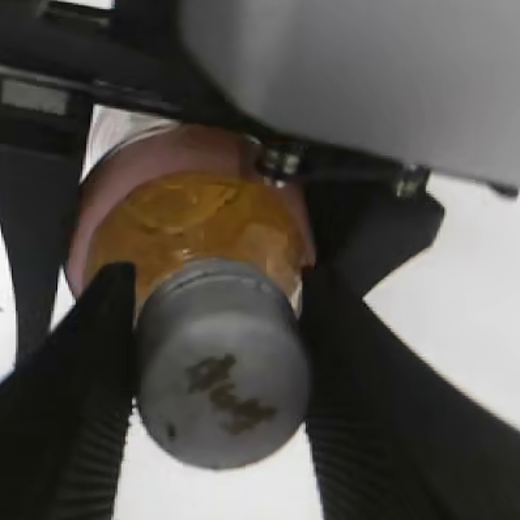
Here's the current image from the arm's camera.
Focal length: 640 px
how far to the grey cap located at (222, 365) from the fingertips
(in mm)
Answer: 23 mm
